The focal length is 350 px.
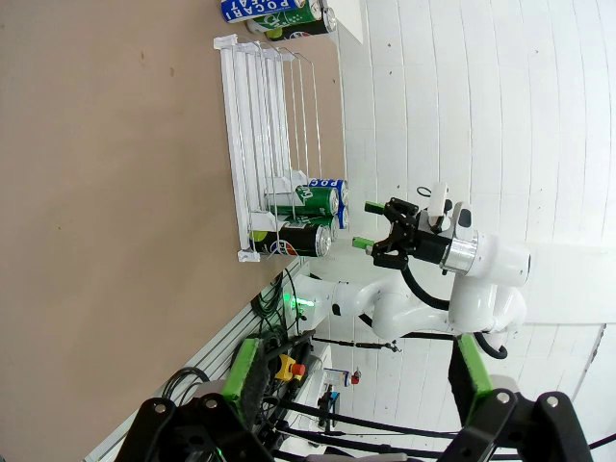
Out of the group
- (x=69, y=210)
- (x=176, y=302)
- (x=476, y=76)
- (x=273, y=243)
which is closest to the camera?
(x=69, y=210)

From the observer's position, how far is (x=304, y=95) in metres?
0.83

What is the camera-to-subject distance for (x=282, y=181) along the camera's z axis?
2.290 feet

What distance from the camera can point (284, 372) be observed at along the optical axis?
40.89 inches

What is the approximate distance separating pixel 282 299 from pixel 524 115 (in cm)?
165.8

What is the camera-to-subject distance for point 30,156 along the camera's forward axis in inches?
9.54

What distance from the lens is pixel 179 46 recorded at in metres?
0.41

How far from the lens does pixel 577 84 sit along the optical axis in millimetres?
1434

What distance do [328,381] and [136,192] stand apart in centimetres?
116.2

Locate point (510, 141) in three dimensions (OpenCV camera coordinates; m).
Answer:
(1.155, -0.527, 1.685)

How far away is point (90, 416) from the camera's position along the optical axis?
30.5 centimetres

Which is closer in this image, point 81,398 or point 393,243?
point 81,398

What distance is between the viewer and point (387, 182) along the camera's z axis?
2057mm

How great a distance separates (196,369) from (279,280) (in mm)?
433

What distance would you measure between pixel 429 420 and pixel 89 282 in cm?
276.9

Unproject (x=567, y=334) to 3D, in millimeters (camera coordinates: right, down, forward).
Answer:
(1799, 688, 1847)

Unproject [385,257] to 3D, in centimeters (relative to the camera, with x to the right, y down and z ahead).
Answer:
(13.9, 4.0, 59.5)

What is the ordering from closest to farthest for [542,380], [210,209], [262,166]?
[210,209]
[262,166]
[542,380]

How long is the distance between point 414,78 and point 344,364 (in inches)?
79.48

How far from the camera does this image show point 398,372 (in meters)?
2.33

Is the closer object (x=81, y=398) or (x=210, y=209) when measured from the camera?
(x=81, y=398)

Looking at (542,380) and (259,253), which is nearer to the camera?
(259,253)

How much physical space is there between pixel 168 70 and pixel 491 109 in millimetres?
1839
